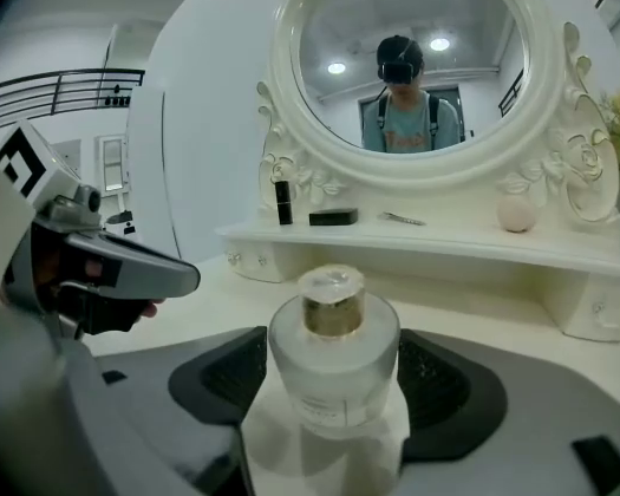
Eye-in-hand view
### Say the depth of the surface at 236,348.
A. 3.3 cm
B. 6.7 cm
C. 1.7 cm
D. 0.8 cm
B

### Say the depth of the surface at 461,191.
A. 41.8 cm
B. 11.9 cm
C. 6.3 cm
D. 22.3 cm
D

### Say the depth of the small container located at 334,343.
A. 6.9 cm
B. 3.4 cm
A

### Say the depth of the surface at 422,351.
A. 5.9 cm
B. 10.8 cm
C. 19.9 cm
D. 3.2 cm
A

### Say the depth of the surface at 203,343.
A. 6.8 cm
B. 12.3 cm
A

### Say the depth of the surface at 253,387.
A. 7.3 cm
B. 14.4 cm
A

